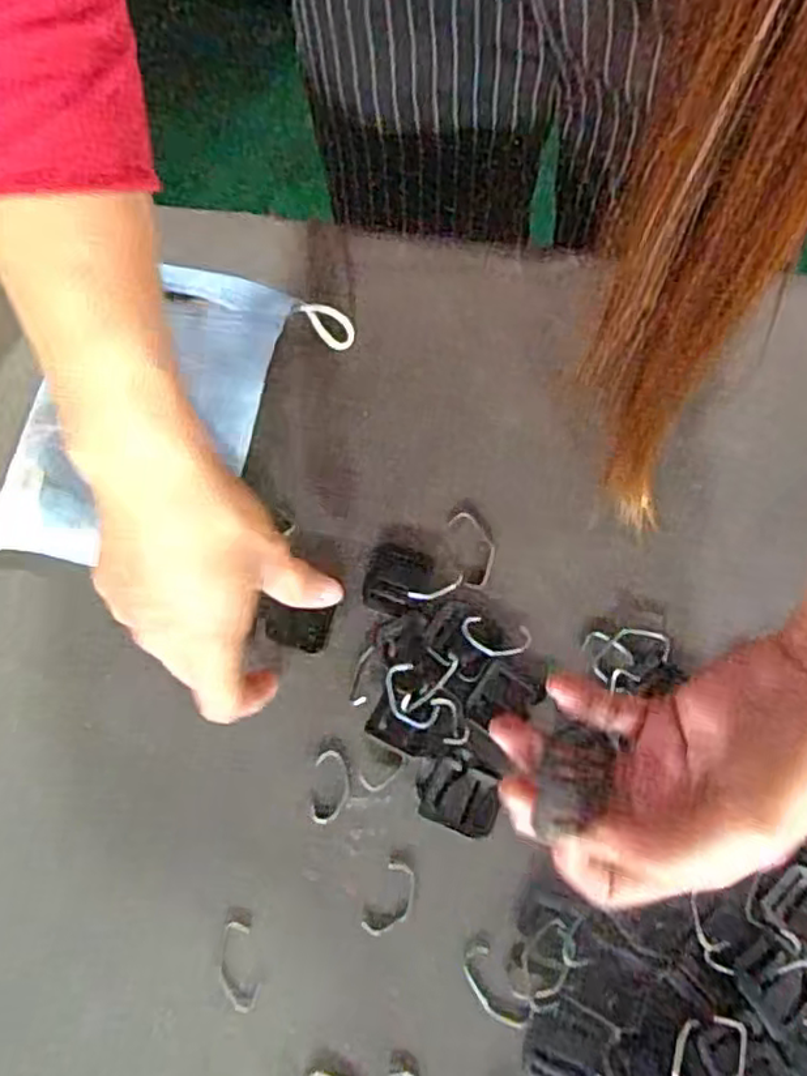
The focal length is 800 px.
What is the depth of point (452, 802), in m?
0.364
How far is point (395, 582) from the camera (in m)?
0.396
